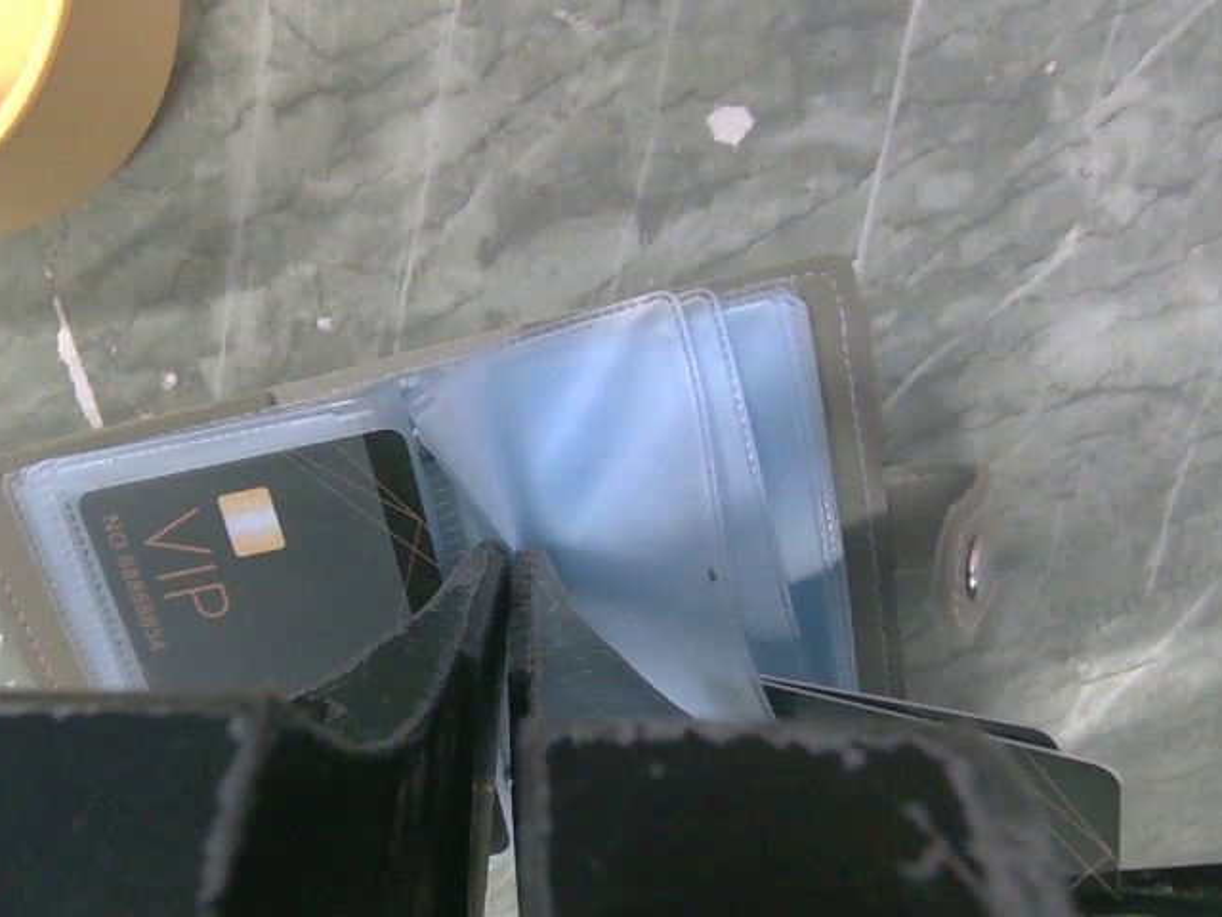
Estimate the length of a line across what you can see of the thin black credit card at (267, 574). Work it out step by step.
True size ≈ 5.6 cm
Opposite edges: (117, 607), (433, 539)
Size in the image = √((433 - 117)² + (607 - 539)²) = 323 px
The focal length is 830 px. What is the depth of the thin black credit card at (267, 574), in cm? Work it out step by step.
Depth = focal length · true size / size in the image = 830 · 5.6 / 323 = 14.4 cm
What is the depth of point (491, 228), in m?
0.14
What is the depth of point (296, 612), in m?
0.14
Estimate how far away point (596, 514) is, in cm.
13.7
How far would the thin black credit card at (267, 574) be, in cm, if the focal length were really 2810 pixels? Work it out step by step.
Depth = focal length · true size / size in the image = 2810 · 5.6 / 323 = 48.7 cm
